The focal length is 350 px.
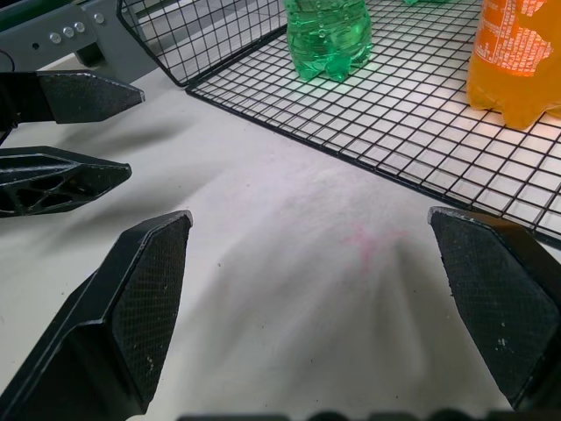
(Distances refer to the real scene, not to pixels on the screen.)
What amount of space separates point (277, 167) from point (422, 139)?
0.082 m

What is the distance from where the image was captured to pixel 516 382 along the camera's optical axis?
6.7 cm

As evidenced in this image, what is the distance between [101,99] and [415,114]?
0.183m

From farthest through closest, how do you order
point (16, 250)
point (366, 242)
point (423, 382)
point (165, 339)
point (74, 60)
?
point (74, 60), point (16, 250), point (366, 242), point (423, 382), point (165, 339)

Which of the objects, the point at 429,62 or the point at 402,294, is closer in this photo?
the point at 402,294

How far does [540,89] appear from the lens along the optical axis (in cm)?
16.7

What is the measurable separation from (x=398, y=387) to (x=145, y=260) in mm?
90

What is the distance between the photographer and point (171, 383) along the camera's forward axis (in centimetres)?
12.7

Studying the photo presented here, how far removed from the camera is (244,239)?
0.169m

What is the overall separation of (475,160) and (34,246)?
0.803 ft

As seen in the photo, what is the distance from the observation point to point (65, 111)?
0.191m

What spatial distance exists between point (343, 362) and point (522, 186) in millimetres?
113

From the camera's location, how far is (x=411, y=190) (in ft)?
0.545

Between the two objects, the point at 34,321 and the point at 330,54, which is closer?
the point at 34,321

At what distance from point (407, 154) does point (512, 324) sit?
13.0 cm

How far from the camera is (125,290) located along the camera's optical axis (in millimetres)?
64

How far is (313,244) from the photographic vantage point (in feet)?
0.517

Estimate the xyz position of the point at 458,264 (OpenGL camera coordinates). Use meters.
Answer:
(0.047, -0.014, -0.089)

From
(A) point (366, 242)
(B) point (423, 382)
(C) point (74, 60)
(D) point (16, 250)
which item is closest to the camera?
(B) point (423, 382)

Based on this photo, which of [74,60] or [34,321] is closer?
[34,321]

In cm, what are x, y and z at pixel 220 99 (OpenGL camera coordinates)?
(-4.4, 8.8, -27.5)

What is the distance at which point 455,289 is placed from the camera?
9.0 cm

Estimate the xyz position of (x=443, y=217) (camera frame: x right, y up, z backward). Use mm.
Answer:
(47, -2, -96)
